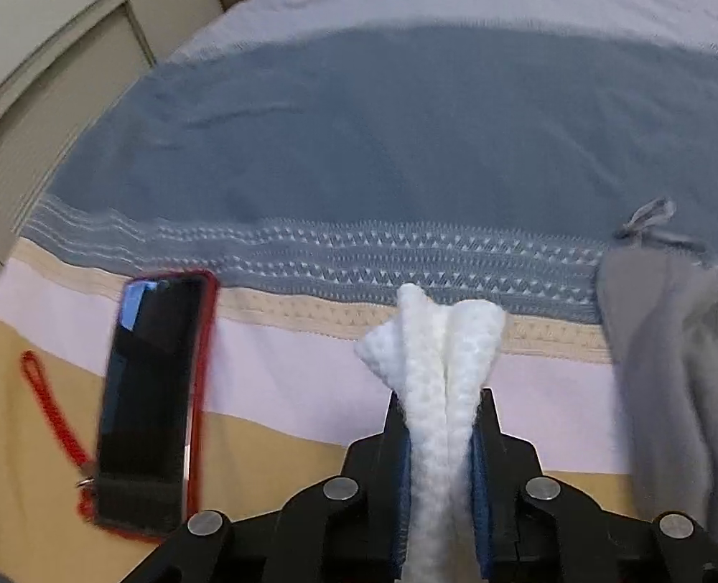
(1) What's the camera depth reading for pixel 572,16?
Solution: Around 37.0 centimeters
(2) What's the depth to pixel 301,528?
Solution: Around 6.6 centimeters
(3) Next: pixel 141,470 or pixel 571,11, which is closer to the camera?
Solution: Pixel 141,470
